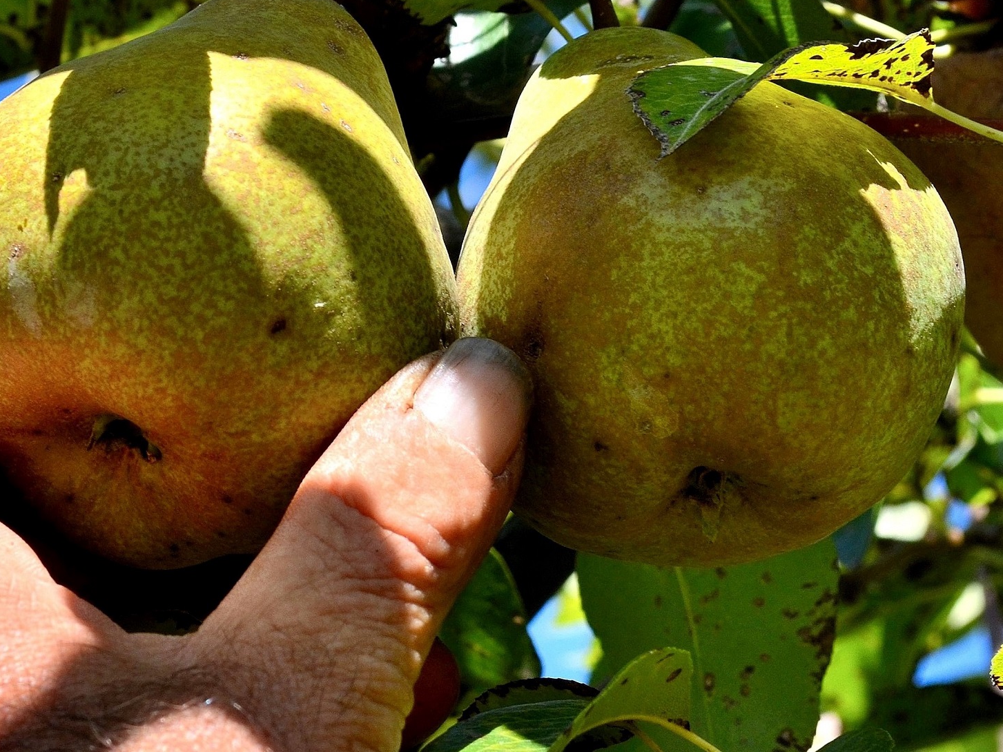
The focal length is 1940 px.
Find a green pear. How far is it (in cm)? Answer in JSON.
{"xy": [186, 273], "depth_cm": 24.2}
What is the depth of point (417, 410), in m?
0.24
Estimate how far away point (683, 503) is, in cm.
26.1
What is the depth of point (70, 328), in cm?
24.4
